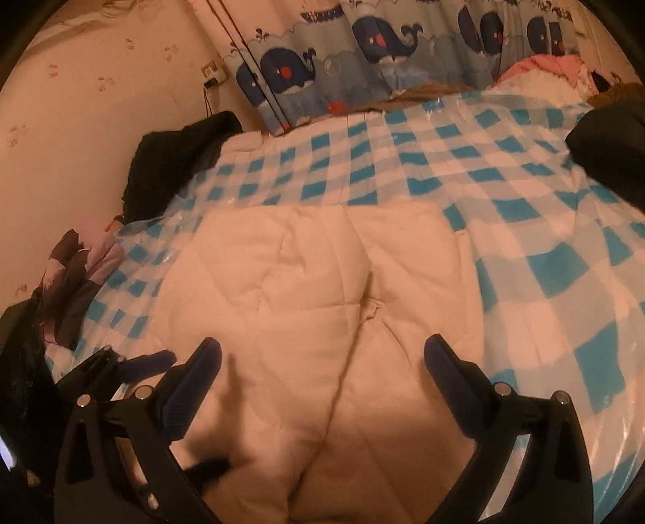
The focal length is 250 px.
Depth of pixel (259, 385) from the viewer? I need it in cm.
12.2 cm
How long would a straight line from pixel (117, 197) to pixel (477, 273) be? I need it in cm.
104.7 cm
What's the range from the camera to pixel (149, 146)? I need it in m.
0.657 m
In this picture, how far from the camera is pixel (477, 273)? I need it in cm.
17.1 cm
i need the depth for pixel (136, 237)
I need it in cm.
55.4 cm
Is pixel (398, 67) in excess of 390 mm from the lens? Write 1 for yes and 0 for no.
1
